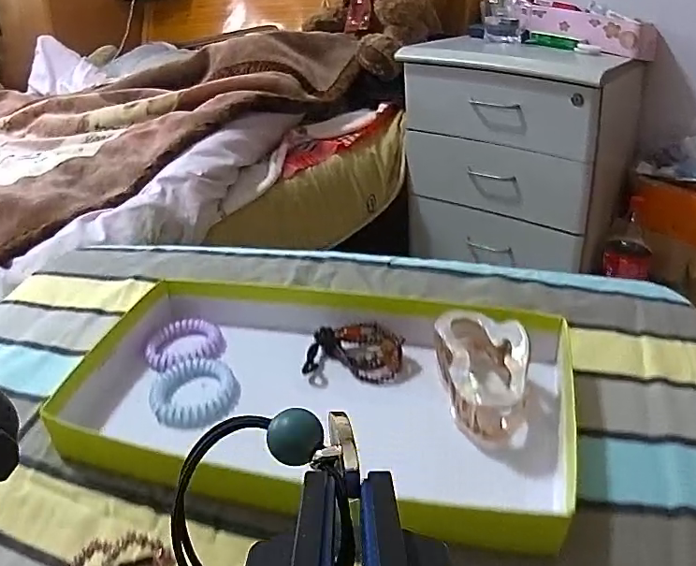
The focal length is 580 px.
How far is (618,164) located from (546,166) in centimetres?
24.7

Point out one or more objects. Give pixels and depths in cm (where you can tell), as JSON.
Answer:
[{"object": "yellow-green tray", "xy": [255, 484], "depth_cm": 24.7}, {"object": "brown blanket", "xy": [19, 158], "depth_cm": 109.5}, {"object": "teal bead", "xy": [295, 436], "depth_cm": 12.4}, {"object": "grey nightstand", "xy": [524, 158], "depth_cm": 101.1}, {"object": "beaded bracelet", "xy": [122, 560]}]

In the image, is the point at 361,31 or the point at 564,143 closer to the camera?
the point at 564,143

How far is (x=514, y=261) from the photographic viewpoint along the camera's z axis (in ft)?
3.690

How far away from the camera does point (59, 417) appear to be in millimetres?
296

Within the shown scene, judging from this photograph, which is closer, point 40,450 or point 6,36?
point 40,450

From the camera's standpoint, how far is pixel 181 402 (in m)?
0.330

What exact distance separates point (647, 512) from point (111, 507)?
0.904ft

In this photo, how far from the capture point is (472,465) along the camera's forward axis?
279 mm

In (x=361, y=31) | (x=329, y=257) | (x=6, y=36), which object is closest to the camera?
(x=329, y=257)

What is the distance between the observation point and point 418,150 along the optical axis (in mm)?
1142

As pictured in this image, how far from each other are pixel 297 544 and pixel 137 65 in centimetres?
191.2

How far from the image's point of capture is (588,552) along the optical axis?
0.227m

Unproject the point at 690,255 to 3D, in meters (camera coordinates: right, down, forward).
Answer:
(0.715, -0.074, 1.052)

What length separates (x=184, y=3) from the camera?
6.458ft

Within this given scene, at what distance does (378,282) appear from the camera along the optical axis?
0.443 m

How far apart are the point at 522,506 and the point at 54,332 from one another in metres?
0.360

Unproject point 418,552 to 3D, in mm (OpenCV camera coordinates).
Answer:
(12, 44, 87)
